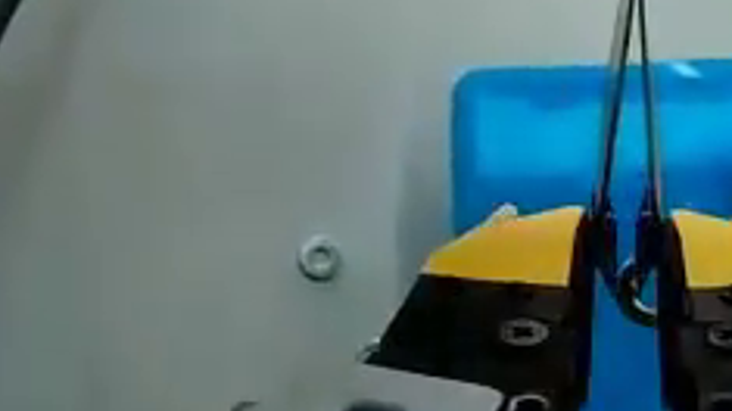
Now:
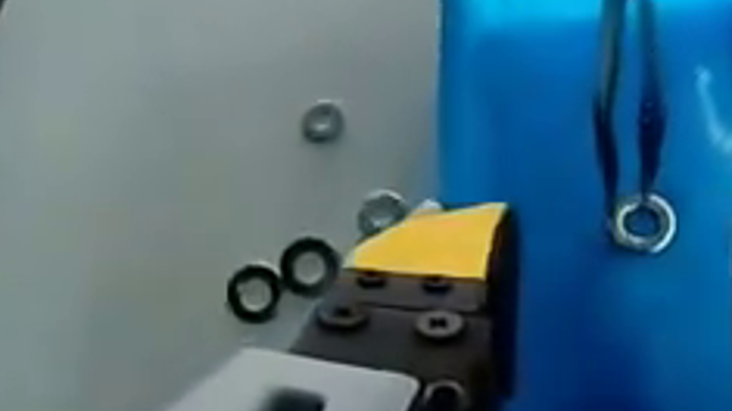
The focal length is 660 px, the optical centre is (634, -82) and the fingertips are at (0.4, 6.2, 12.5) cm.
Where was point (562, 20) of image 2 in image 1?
[559, 173]
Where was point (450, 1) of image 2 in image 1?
[460, 150]
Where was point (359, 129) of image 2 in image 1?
[357, 267]
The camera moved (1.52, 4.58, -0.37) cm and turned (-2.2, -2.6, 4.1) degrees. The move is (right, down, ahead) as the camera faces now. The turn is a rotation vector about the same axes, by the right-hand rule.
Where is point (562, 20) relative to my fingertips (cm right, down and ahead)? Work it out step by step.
Same point in image 1: (559, 173)
Lens distortion: too large to triangulate
Estimated depth ≈ 23.0 cm
Right of the camera = (x - centre x) * depth / focal length = (562 - 634) * 23.0 / 660 = -2.5 cm
Down from the camera = (y - centre y) * depth / focal length = (20 - (-82)) * 23.0 / 660 = 3.6 cm
Offset = (right, down, depth) - fingertips = (-2.5, 3.6, 23.0) - (0.4, 6.2, 12.5) = (-2.9, -2.6, 10.5) cm
Between the fingers? no
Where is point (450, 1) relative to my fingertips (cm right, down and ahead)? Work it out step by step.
Same point in image 1: (460, 150)
Lens distortion: too large to triangulate
Estimated depth ≈ 17.8 cm
Right of the camera ≈ -5.1 cm
Down from the camera ≈ 2.3 cm
Offset = (right, down, depth) - fingertips = (-5.1, 2.3, 17.8) - (0.4, 6.2, 12.5) = (-5.5, -3.9, 5.3) cm
Between the fingers? no
